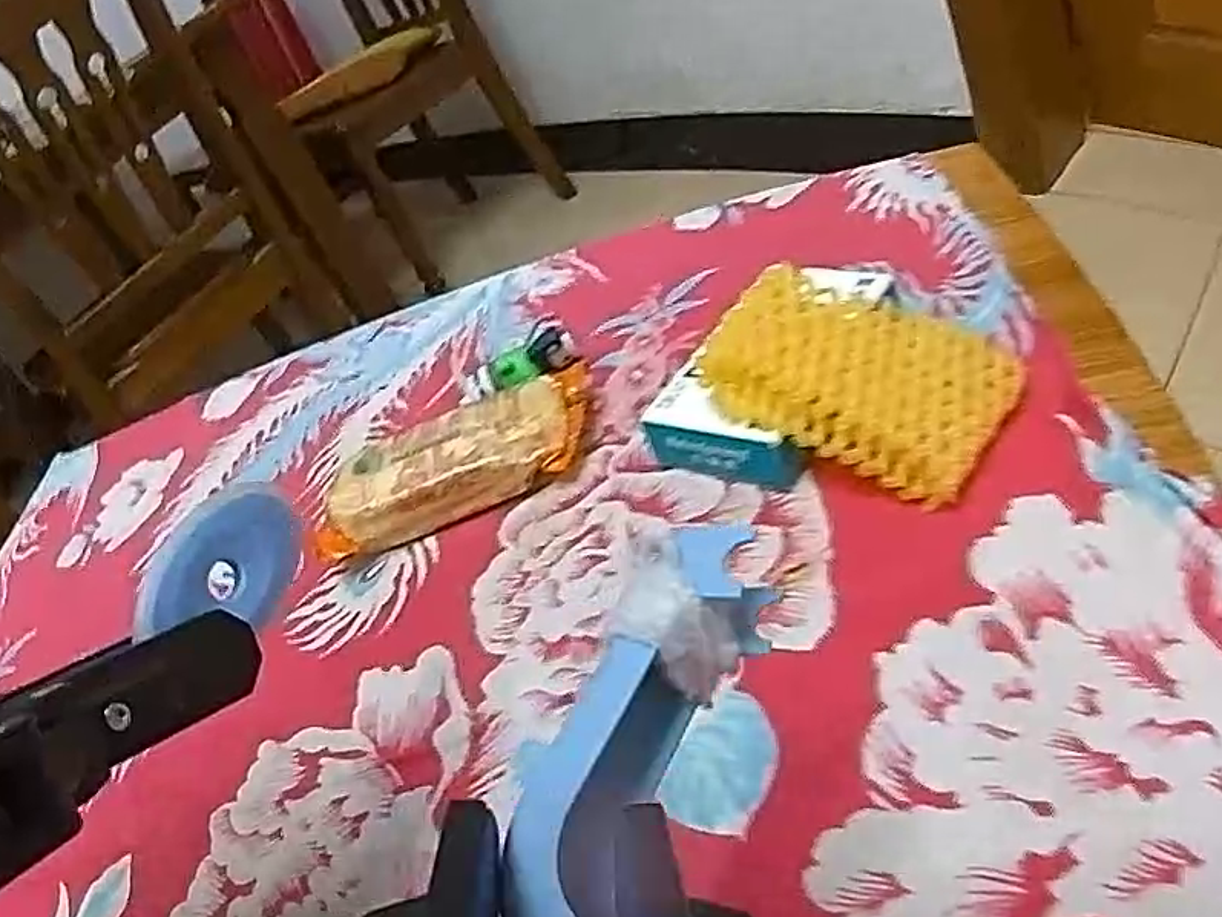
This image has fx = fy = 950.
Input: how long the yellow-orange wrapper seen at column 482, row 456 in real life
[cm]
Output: 9.7 cm
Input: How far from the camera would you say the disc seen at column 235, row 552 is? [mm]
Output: 197 mm
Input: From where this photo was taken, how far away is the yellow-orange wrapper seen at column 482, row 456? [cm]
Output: 31.2 cm
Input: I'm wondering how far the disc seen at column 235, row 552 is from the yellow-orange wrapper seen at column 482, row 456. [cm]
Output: 12.9 cm
